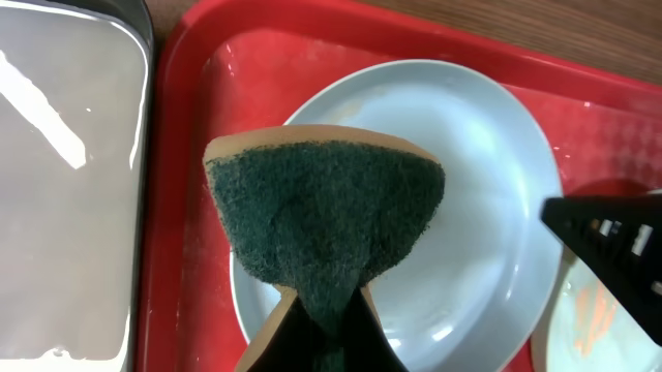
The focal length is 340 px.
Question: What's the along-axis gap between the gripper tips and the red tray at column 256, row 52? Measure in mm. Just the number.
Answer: 95

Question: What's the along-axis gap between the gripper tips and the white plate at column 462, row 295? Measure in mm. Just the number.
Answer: 85

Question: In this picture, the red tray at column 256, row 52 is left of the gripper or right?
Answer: left

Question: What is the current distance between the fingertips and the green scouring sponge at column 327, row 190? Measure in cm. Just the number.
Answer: 4.0

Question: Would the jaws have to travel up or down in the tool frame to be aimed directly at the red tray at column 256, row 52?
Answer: up

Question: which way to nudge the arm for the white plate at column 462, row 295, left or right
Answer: right

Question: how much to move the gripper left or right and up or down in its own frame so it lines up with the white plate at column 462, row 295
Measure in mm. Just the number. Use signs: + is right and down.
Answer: [81, 78]

